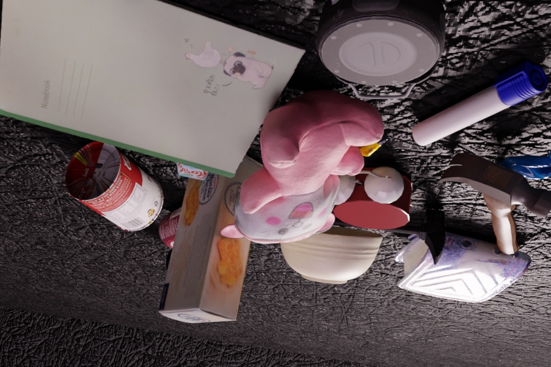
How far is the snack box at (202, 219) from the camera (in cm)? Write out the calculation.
Opposite edges: (245, 156), (214, 322)
True size across the view ≈ 21.4 cm
Size in the image = sqrt((245 - 214)^2 + (322 - 156)^2) = 169 px
Focal length ≈ 600 px
Distance = focal length * true size / size in the image = 600 * 21.4 / 169 = 76.0 cm
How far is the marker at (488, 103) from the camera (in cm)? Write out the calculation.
Opposite edges: (412, 137), (544, 72)
True size across the view ≈ 13.3 cm
Size in the image = sqrt((544 - 412)^2 + (137 - 72)^2) = 147 px
Distance = focal length * true size / size in the image = 600 * 13.3 / 147 = 54.3 cm
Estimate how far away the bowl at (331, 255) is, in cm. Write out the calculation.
Opposite edges: (288, 265), (382, 235)
True size across the view ≈ 14.4 cm
Size in the image = sqrt((382 - 288)^2 + (265 - 235)^2) = 99 px
Distance = focal length * true size / size in the image = 600 * 14.4 / 99 = 87.3 cm
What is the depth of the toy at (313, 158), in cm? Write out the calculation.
Opposite edges: (337, 92), (278, 243)
True size across the view ≈ 17.1 cm
Size in the image = sqrt((337 - 278)^2 + (243 - 92)^2) = 162 px
Distance = focal length * true size / size in the image = 600 * 17.1 / 162 = 63.3 cm
